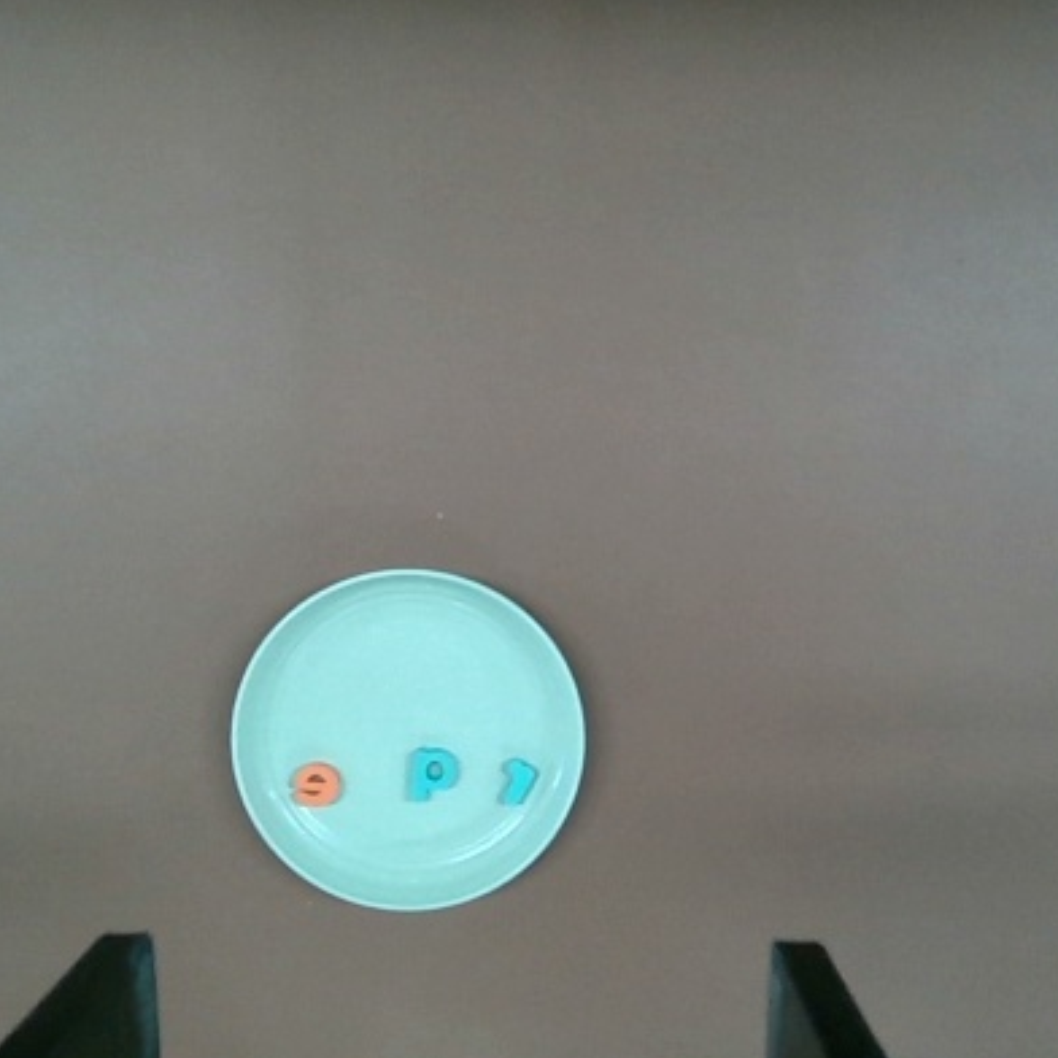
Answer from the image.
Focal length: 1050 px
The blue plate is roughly 20 centimetres across.
